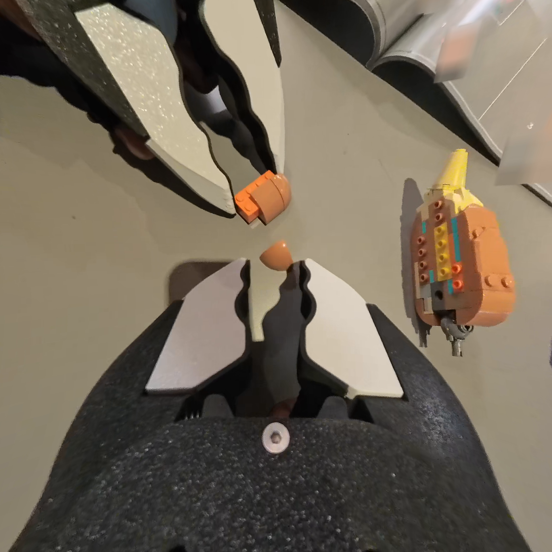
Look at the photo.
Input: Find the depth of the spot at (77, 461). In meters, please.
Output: Approximately 0.049 m.
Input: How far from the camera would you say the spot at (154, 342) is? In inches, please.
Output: Close to 3.0 in.
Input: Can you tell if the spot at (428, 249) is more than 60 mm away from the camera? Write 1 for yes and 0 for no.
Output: 1
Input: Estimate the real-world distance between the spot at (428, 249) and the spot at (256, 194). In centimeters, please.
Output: Somewhere around 11.0 cm.
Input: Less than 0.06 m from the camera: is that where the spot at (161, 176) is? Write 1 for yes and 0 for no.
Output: 0
